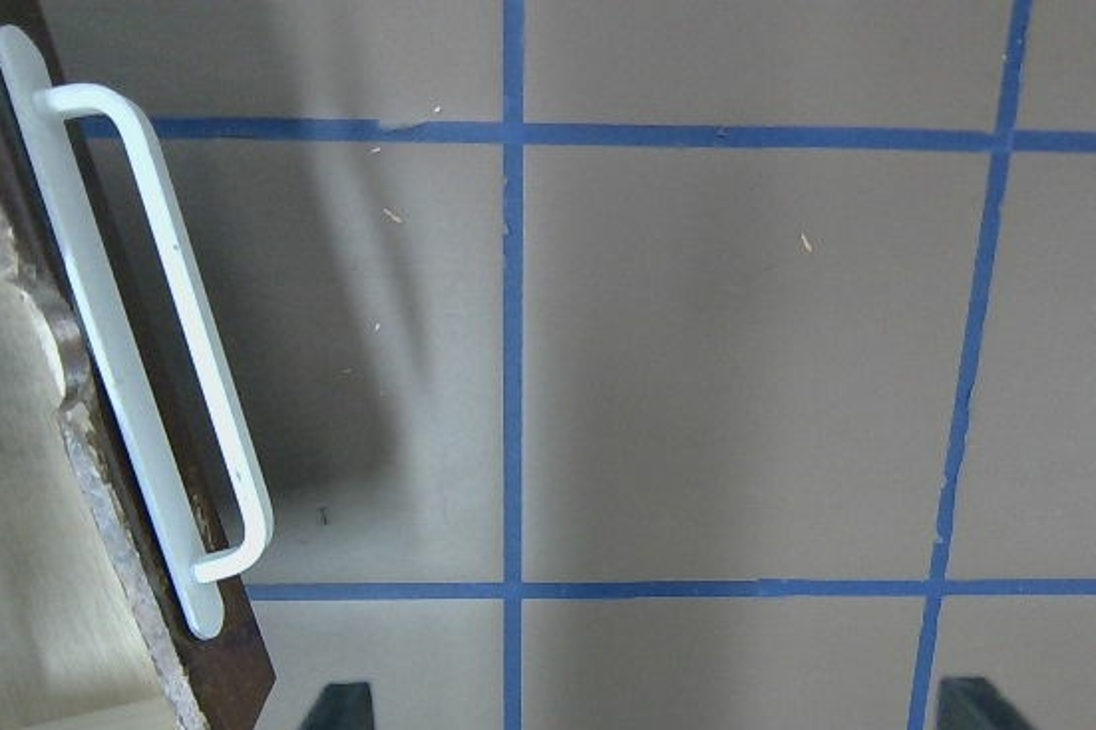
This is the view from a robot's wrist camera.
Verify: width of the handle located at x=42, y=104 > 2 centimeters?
yes
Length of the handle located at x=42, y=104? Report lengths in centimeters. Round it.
16 centimeters
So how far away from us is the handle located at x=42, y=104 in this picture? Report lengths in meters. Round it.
0.28 meters
